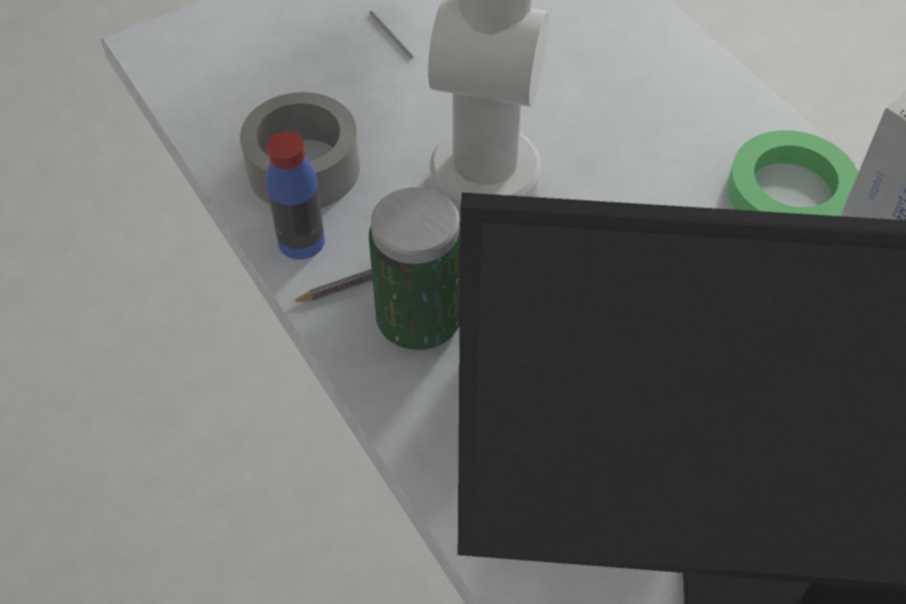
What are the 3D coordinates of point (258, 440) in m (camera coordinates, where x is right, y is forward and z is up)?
(-0.337, 1.975, -0.239)

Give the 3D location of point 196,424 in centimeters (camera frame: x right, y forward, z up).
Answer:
(-44.7, 199.4, -21.3)

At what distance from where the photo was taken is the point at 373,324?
3.183 ft

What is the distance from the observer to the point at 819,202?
3.450 feet

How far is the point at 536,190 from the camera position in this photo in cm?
103.7

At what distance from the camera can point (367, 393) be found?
3.050ft

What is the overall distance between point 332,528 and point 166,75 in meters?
0.946

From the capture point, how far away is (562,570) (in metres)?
0.839

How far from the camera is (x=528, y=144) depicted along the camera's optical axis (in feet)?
3.433

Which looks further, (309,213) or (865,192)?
(309,213)

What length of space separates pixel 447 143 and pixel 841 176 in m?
0.359

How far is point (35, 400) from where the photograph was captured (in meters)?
2.023

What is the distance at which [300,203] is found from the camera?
95.4cm

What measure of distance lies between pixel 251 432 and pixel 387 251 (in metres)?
1.195

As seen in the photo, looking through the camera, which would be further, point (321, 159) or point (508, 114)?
point (321, 159)

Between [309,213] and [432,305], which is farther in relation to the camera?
[309,213]

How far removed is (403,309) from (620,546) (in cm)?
29.0
